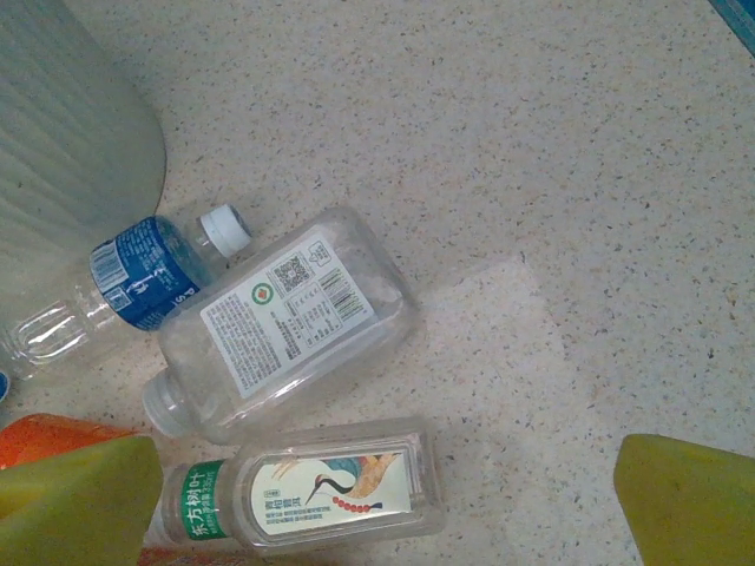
The approach-axis offset between the TCP and the blue-labelled bottle located at <137, 276> is 17.4 cm.
The camera sees the white-labelled bottle located at <321, 300> at a depth of 25.4 cm.
Relative to the jaws, the side-to-side position of the white-labelled bottle located at <321, 300> is 3.4 cm to the left.
To bring the tool in line with the blue-labelled bottle located at <137, 276>, nudge it left.
